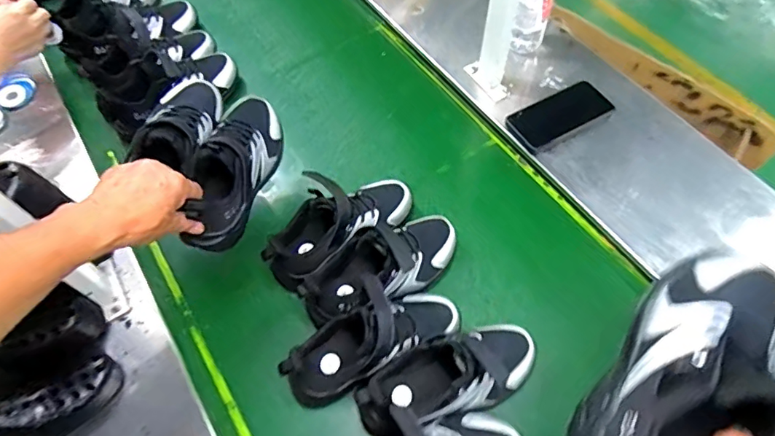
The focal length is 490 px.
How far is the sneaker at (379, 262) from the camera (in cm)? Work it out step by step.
Edges: (303, 297), (456, 243)
Physical span across the line of sight ≈ 21.1 cm
Span in pixels = √((456 − 303)² + (297 − 243)²) = 162 px
Depth = focal length × physical span / span in pixels = 490 × 21.1 / 162 = 63.8 cm
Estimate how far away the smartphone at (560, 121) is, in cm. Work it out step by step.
Edges: (516, 138), (598, 91)
Physical span across the line of sight ≈ 15.1 cm
Span in pixels = √((598 − 516)² + (138 − 91)²) = 95 px
Depth = focal length × physical span / span in pixels = 490 × 15.1 / 95 = 77.9 cm
